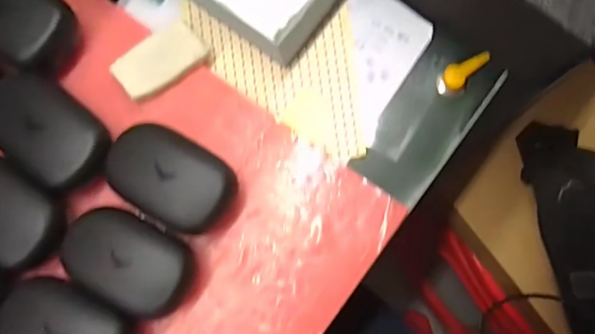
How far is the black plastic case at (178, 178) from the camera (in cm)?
32.3
